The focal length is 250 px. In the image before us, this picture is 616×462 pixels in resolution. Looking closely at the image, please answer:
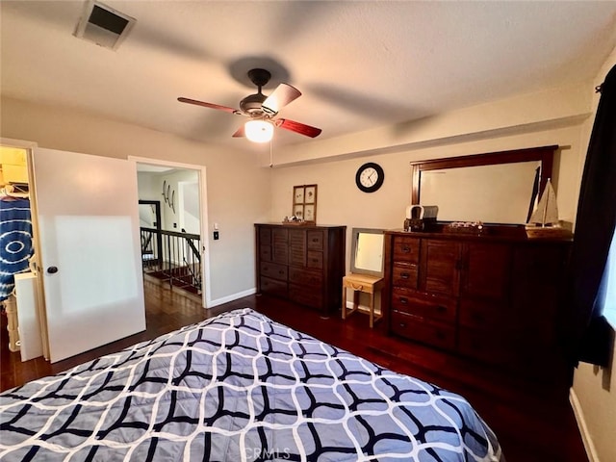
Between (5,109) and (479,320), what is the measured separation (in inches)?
180

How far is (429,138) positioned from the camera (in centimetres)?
267

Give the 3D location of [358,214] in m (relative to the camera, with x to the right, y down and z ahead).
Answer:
(0.72, -0.24, 3.60)

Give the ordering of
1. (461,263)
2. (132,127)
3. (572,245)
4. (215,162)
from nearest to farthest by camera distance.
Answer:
(572,245) < (461,263) < (132,127) < (215,162)

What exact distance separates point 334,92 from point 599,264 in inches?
82.9

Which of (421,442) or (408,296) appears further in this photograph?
(408,296)

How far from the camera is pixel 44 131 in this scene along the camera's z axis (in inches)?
93.2

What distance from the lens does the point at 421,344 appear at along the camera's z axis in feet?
8.89

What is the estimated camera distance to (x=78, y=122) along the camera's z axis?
2.55m

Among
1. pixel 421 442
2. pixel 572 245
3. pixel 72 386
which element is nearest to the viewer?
pixel 421 442

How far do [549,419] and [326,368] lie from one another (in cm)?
175

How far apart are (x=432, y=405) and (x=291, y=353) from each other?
0.74m

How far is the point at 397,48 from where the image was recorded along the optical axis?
1.57 m

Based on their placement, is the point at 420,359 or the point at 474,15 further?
the point at 420,359

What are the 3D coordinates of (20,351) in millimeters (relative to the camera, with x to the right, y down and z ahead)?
(-2793, 1174, 2461)

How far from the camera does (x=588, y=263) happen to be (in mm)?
1487

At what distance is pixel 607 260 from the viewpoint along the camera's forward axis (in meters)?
1.42

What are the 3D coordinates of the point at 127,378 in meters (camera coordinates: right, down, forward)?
(-0.85, 0.70, 1.20)

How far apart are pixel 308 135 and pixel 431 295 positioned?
6.55ft

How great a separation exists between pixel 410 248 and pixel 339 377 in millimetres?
1772

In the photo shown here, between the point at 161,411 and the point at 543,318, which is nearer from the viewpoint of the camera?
the point at 161,411

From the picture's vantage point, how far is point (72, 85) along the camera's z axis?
6.50 feet

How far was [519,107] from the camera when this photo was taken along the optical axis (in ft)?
7.18
